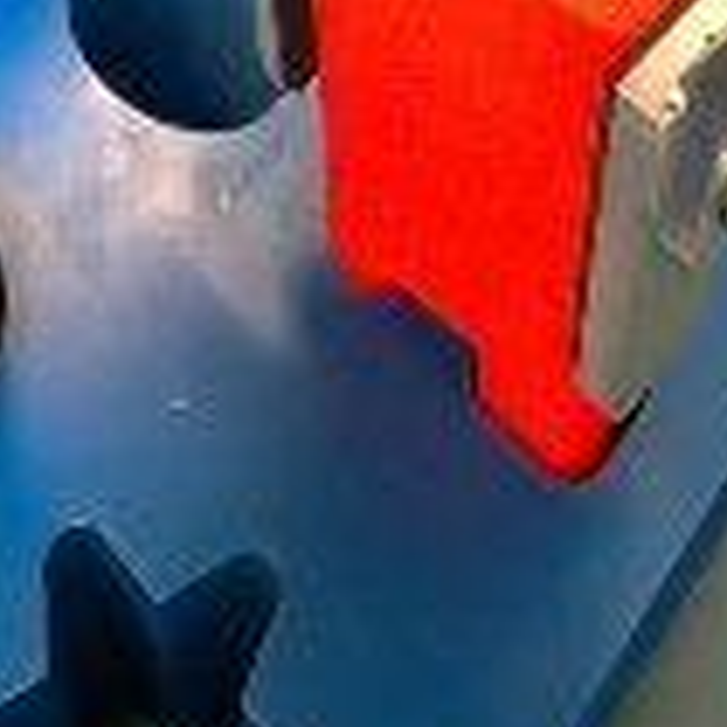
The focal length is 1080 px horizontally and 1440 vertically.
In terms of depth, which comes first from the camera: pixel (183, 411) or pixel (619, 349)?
pixel (619, 349)

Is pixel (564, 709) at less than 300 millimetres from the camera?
yes

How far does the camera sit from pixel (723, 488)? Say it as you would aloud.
one hundred fifty-three millimetres

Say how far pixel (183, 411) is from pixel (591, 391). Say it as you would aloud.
fifty-eight millimetres

